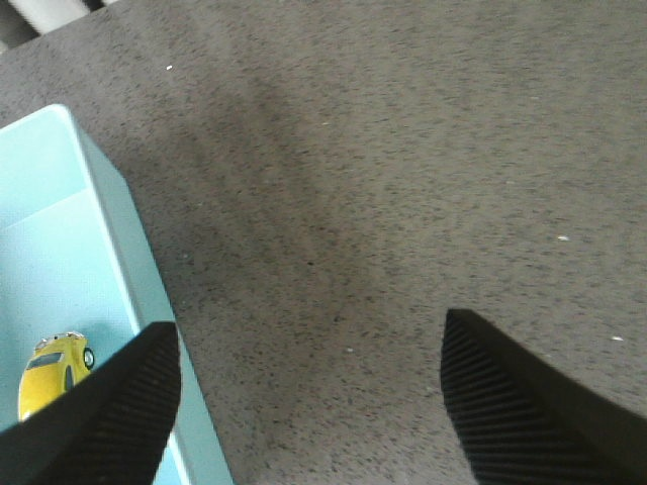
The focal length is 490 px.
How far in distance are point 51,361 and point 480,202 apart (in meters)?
0.358

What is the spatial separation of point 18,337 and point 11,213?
0.109m

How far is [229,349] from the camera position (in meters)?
0.398

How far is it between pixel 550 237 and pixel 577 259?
0.083 feet

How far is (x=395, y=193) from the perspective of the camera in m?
0.426

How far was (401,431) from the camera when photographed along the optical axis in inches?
14.31

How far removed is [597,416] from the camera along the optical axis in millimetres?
71

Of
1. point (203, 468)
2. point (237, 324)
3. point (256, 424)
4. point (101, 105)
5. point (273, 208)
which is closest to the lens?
point (203, 468)

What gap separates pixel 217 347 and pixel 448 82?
0.308 meters

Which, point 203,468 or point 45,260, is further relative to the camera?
point 45,260

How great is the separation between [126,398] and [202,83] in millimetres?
444

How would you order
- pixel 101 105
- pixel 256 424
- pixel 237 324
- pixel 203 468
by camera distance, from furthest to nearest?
pixel 101 105
pixel 237 324
pixel 256 424
pixel 203 468

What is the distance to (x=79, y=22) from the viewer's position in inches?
20.96

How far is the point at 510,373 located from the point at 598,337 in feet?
1.111

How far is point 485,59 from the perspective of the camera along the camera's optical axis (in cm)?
45.9

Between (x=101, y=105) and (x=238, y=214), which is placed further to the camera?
(x=101, y=105)

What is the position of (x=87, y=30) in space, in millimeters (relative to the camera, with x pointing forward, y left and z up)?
(527, 250, 200)

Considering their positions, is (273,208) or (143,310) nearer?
(143,310)

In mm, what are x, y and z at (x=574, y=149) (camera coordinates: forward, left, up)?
(421, -211, 60)

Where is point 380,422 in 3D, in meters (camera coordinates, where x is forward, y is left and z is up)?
(0.367, -0.041, -0.149)

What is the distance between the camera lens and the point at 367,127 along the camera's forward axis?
0.451 metres

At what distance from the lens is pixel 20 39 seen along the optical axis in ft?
1.757

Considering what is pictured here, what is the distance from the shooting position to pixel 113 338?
410 mm
